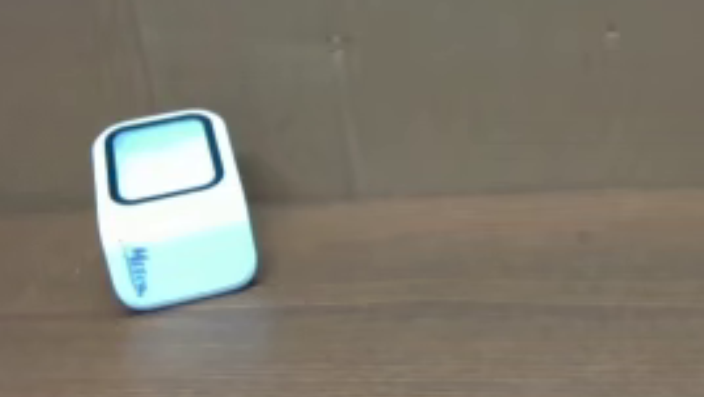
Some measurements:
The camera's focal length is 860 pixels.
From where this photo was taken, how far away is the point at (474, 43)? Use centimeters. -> 59.2 cm.
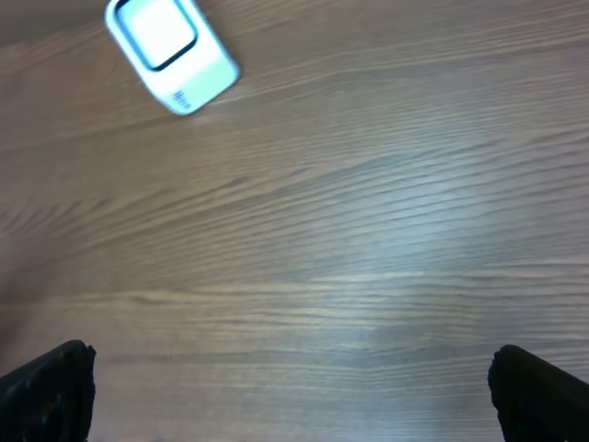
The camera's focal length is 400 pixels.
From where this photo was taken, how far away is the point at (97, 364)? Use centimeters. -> 47.9 cm.
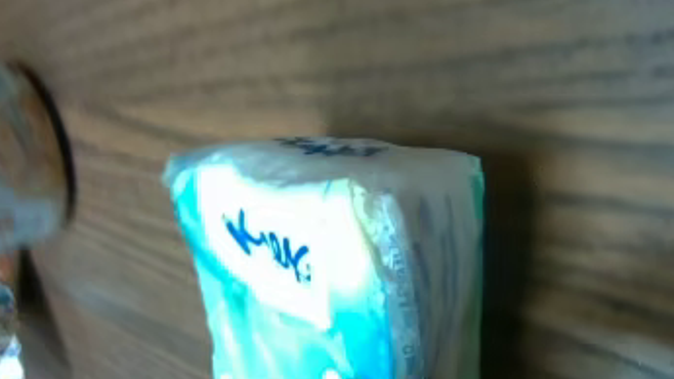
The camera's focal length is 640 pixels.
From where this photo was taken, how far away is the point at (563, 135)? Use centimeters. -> 9.6 cm.
